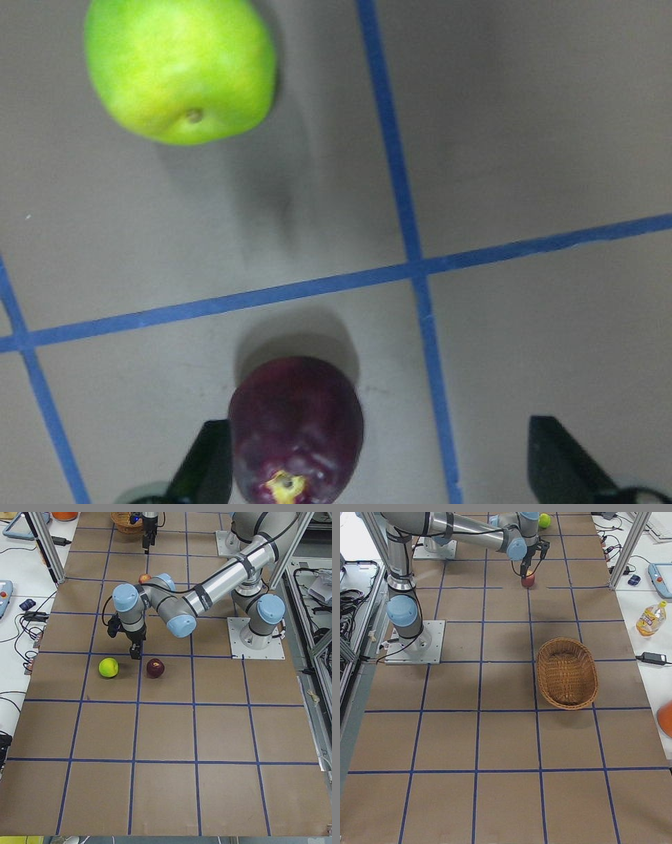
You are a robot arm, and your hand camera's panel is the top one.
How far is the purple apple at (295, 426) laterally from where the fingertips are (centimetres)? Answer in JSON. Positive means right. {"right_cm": -3.4}
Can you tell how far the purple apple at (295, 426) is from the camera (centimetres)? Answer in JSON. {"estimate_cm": 23.6}
